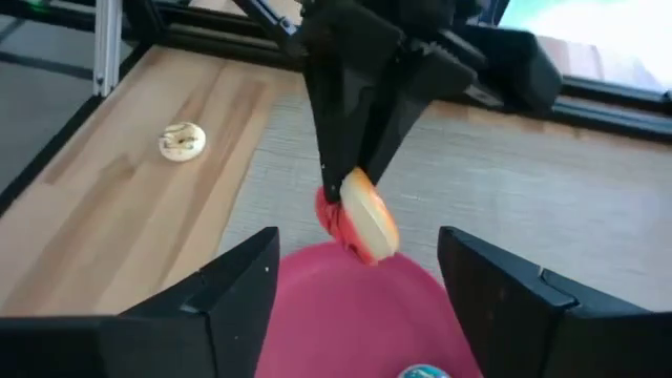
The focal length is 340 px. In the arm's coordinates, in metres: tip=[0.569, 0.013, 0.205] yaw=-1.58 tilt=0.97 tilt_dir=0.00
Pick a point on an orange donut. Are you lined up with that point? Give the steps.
Orange donut: at (364, 223)
Going straight down, the gripper lands at: (352, 356)
Gap right in the picture ≈ 0.001 m
Gap up in the picture ≈ 0.022 m
Picture right, in the arm's axes = (cos(yaw), sin(yaw)) = (cos(-1.58), sin(-1.58)) = (-0.009, -1.000)
Picture up, in the arm's axes = (-sin(yaw), cos(yaw)) = (1.000, -0.009)
Move = gap right · picture right + gap up · picture up = 0.001 · (-0.009, -1.000) + 0.022 · (1.000, -0.009) = (0.022, -0.001) m
Goal = tip + move = (0.569, 0.013) + (0.022, -0.001) = (0.591, 0.012) m
Length of the move = √(0.022² + (-0.001)²) = 0.022 m
Lined up (within 0.02 m)? 0.022 ≥ 0.02, so no
